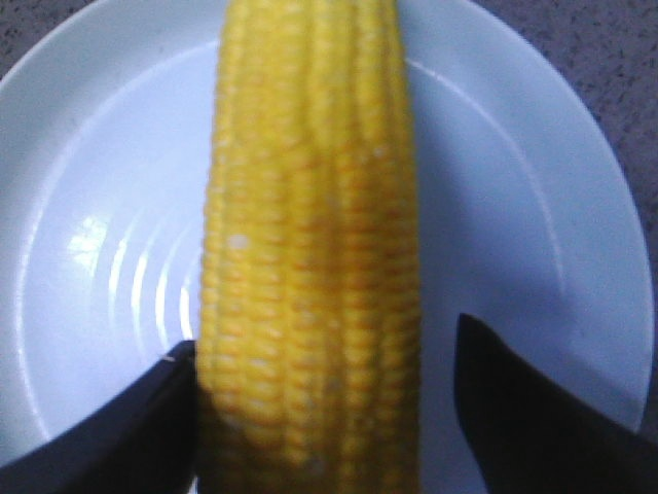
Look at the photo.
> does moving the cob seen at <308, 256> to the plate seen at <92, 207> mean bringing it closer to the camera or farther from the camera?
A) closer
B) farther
B
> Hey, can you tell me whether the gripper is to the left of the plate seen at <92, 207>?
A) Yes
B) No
B
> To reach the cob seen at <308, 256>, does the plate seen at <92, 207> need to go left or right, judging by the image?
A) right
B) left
A
